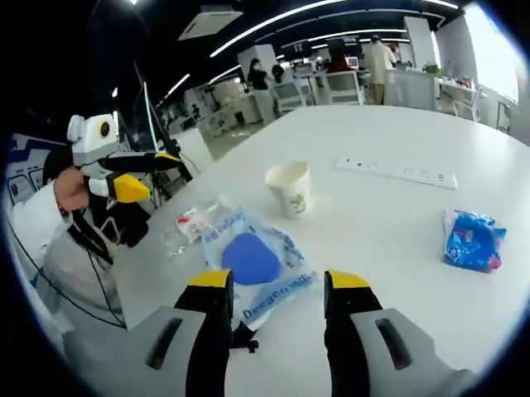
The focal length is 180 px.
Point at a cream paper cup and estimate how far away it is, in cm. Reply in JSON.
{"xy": [286, 189], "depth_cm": 25.4}
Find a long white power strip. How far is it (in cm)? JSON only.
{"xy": [344, 161], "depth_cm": 38.7}
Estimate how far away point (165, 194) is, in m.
1.49
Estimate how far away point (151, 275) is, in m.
0.28
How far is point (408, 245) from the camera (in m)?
0.18
